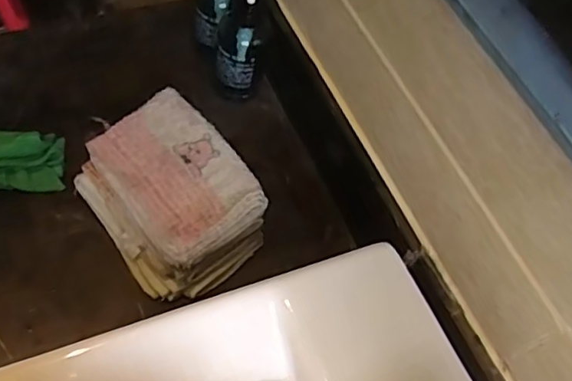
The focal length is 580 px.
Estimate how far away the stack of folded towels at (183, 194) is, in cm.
60.7
